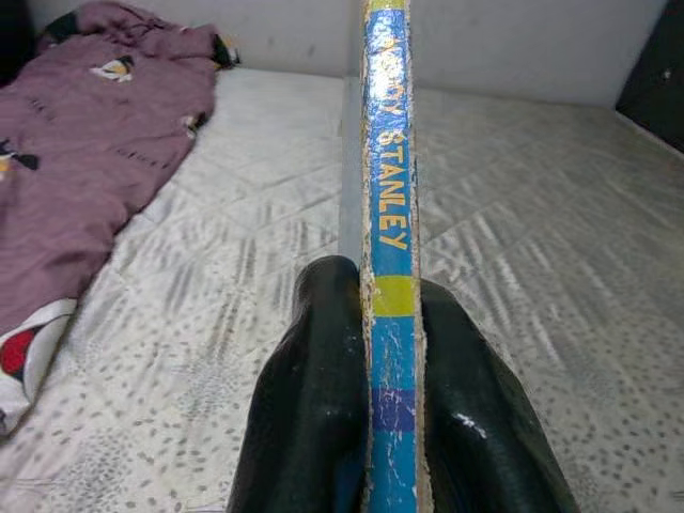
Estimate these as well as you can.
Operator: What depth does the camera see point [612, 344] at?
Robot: Roughly 57.0 cm from the viewpoint.
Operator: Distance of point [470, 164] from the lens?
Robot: Roughly 95.9 cm.
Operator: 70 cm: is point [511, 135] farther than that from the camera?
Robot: Yes
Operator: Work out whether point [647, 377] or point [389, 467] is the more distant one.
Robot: My answer is point [647, 377].
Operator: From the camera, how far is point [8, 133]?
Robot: About 79.0 cm from the camera.
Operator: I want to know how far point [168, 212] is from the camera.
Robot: Close to 68.8 cm.
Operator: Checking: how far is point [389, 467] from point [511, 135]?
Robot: I get 121.8 cm.
